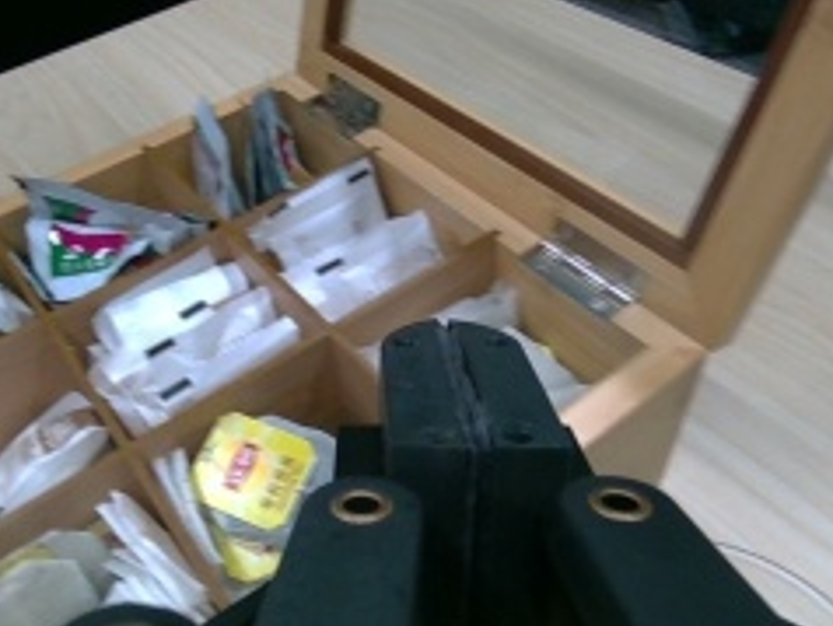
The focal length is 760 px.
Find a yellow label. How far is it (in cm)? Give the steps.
Pixel: (257, 459)
Edge pixels: (233, 517), (268, 429)
Size in pixels = sqrt((268 - 233)^2 + (517 - 429)^2) = 95 px
True size: about 2.7 cm
Distance from the camera = focal length * true size / size in pixels = 760 * 2.7 / 95 = 21.6 cm
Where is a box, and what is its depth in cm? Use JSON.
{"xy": [631, 267], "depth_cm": 23.7}
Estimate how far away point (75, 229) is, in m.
0.29
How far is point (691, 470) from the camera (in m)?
0.28
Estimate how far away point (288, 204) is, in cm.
28.6
